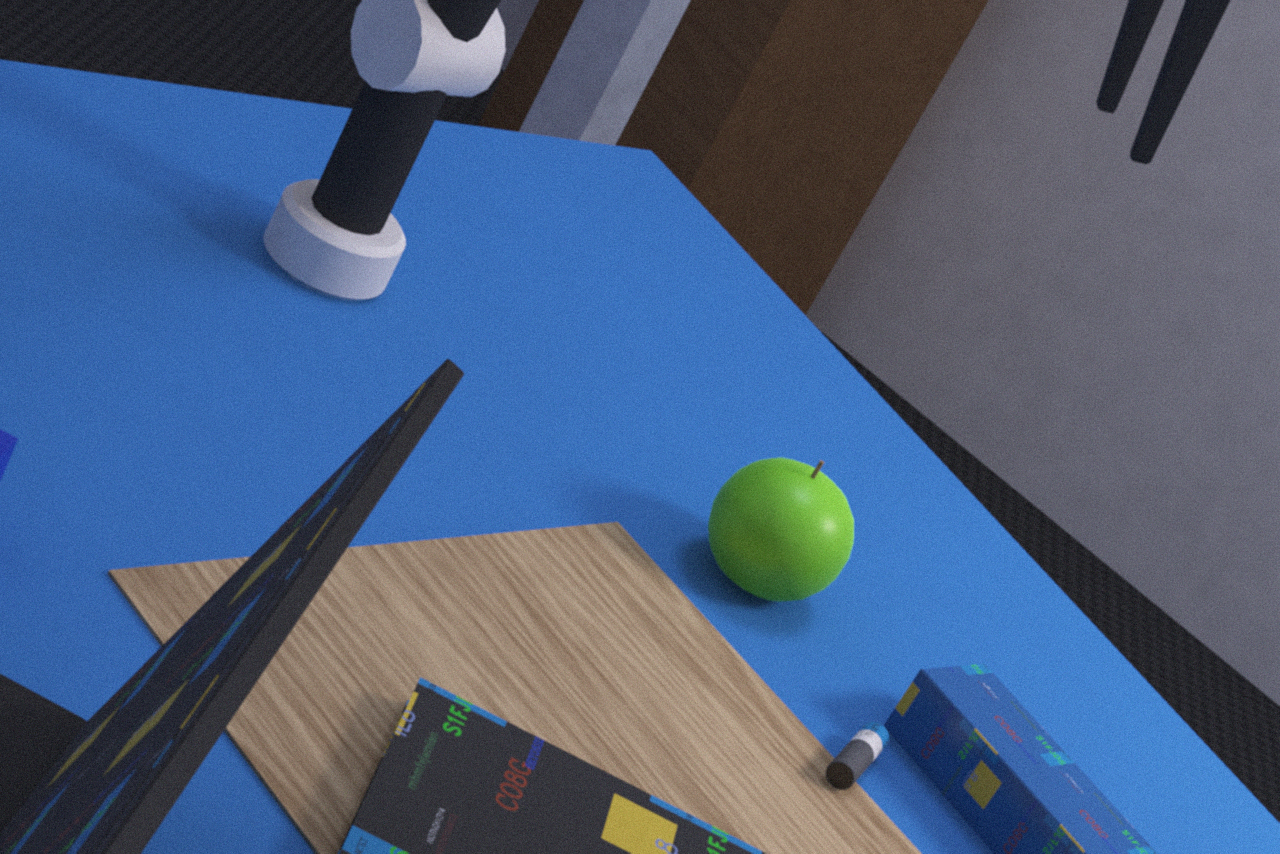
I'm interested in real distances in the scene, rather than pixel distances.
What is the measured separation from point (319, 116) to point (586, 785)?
1.960 feet

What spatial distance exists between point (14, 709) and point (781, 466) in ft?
1.49

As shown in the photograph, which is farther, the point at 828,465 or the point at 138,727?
the point at 828,465

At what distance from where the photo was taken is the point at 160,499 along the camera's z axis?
1106 millimetres

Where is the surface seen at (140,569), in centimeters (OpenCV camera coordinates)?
(-21.0, 6.0, 105.4)

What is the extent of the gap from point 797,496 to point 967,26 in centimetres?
250.0

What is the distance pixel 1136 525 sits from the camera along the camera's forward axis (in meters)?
3.73

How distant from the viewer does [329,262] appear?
131.6cm

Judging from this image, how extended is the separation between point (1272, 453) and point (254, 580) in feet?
9.76

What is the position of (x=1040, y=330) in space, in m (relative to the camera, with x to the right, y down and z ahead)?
(0.602, -0.145, 3.776)

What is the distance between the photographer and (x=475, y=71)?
4.227 feet

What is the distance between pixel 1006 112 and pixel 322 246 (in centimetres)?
257.6

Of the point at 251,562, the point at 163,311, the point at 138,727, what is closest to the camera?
the point at 138,727

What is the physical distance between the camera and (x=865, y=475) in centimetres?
145.1

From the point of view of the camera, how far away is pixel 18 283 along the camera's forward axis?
119.9 cm

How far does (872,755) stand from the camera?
117.6 centimetres

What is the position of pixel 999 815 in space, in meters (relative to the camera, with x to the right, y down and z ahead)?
(0.169, 0.182, 1.178)

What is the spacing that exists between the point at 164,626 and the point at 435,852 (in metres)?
0.15

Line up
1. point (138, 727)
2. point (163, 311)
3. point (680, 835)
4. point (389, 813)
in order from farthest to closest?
point (163, 311), point (680, 835), point (389, 813), point (138, 727)

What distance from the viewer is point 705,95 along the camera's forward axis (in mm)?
3515

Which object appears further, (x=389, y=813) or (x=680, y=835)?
(x=680, y=835)

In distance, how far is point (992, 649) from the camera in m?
1.35

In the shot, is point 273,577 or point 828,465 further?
point 828,465
